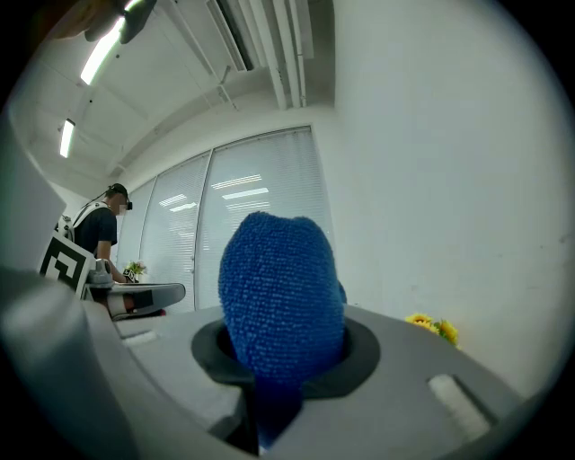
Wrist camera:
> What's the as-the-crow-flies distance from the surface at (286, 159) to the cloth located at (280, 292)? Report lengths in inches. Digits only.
45.5
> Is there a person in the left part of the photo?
Yes, a person stands on the left side.
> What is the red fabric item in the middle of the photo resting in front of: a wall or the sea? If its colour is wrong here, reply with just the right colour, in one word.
Blue
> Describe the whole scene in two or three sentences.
A fisheye view shows a fuzzy blue fabric item upright in the centre, between the dark tips of a gripper. A person in a dark top and a cap stands on the left, near large windows with blinds, and yellow flowers peek up at the lower right. The room has pale walls and a white ceiling with pipes and long lights.
